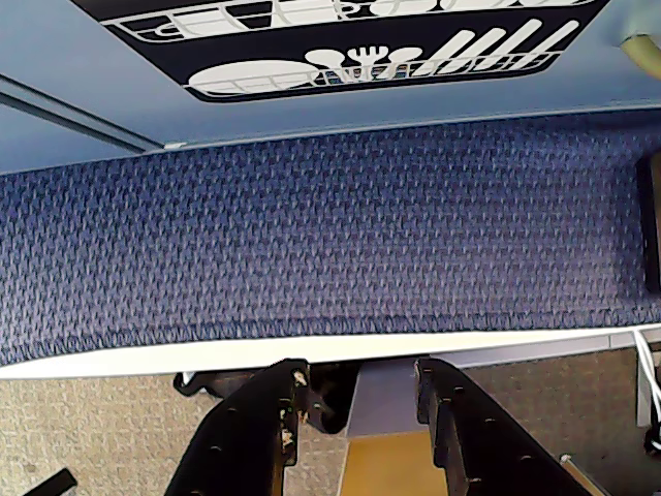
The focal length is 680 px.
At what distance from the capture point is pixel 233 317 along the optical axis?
18.7 centimetres
